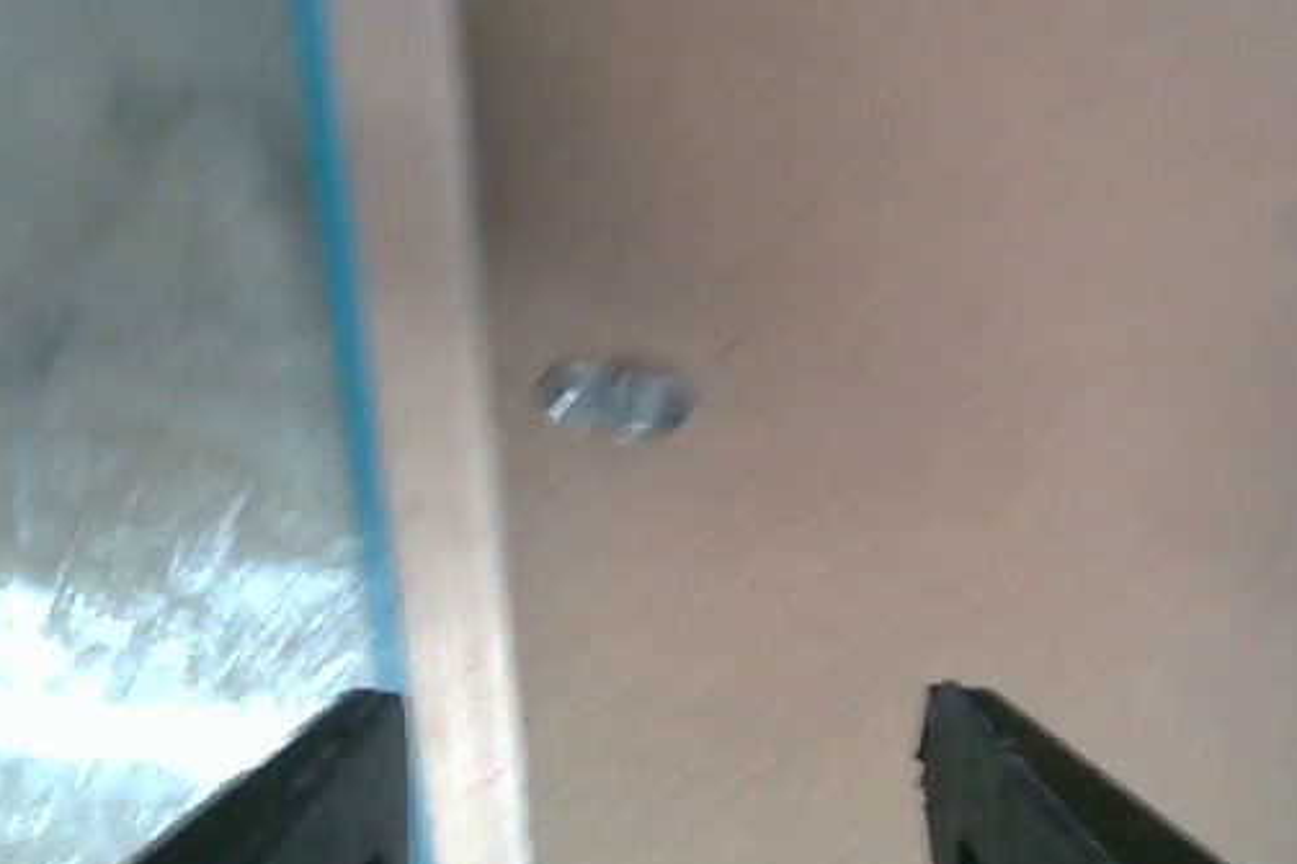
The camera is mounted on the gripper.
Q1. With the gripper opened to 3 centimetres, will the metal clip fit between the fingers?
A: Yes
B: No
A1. A: Yes

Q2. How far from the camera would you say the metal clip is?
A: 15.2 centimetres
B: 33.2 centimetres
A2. A: 15.2 centimetres

